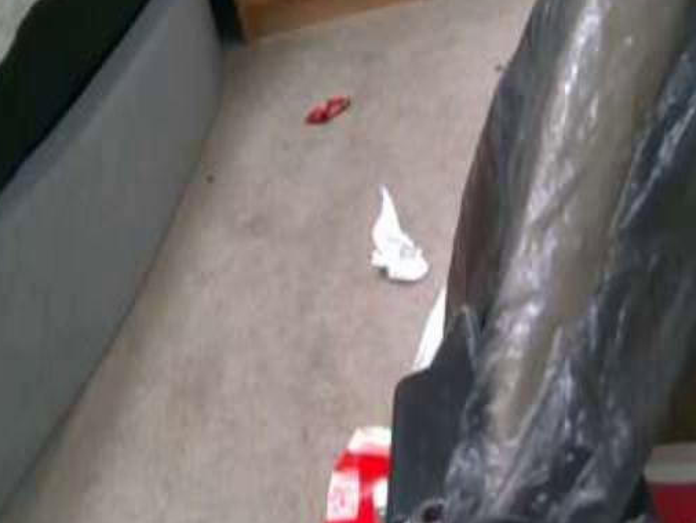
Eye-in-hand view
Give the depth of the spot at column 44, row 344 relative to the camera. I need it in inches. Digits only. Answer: 31.1
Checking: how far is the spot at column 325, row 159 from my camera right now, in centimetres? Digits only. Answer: 105.3
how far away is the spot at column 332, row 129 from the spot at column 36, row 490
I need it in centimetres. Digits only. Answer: 59.4
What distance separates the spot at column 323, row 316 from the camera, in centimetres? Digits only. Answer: 80.1
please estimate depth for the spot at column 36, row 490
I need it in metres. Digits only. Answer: 0.739
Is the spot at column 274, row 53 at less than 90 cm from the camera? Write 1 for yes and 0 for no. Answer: 0
